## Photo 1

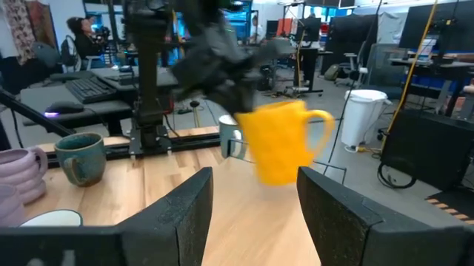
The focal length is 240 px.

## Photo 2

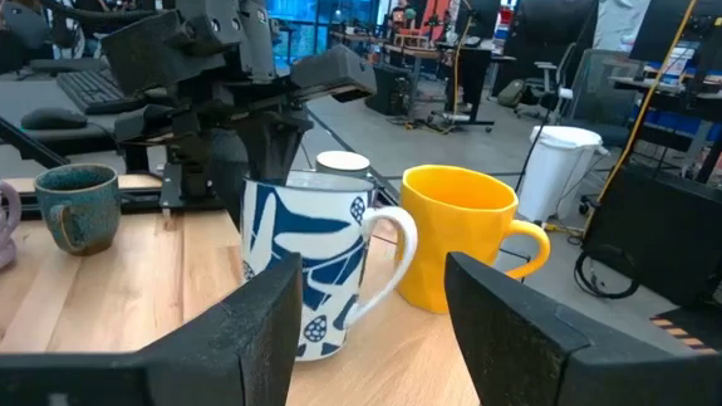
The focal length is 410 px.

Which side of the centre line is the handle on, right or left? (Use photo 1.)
left
